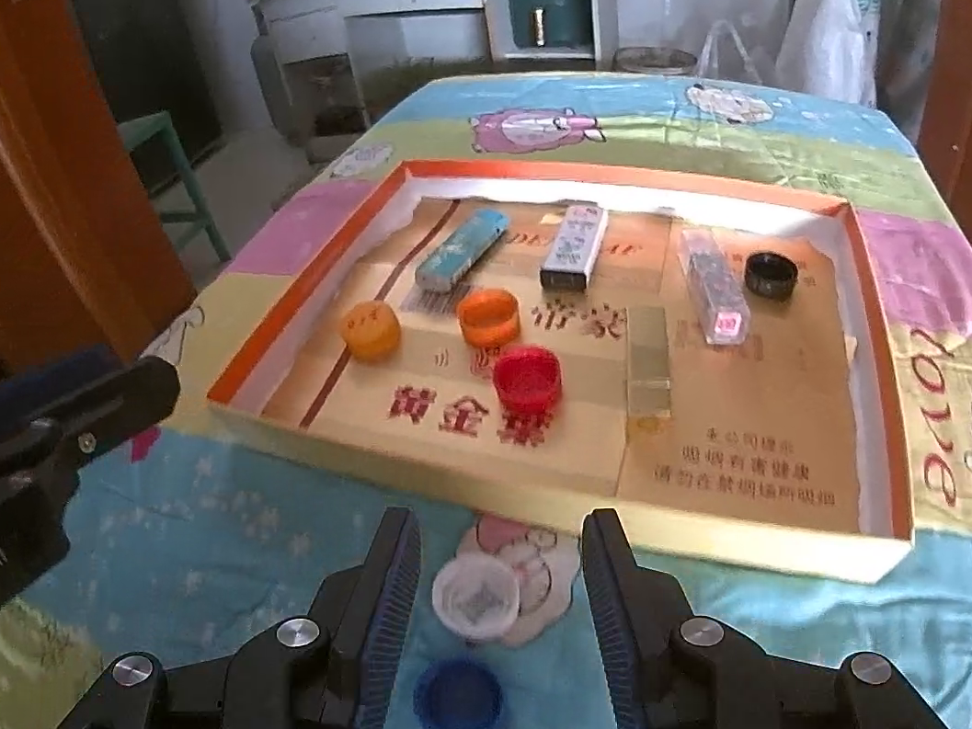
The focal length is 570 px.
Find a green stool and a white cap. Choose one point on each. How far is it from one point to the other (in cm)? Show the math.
Green stool: at (140, 130), depth ≈ 120.4 cm
White cap: at (477, 591), depth ≈ 19.0 cm
Offset in the image plane ≈ 123.3 cm
Depth offset = 120.4 - 19.0 = 101.4 cm
Straight-line distance = √(offset in the image plane² + depth offset²) = √(123.3² + 101.4²) = 159.6 cm
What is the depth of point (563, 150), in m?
0.431
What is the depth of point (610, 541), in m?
0.106
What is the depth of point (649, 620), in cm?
8.3
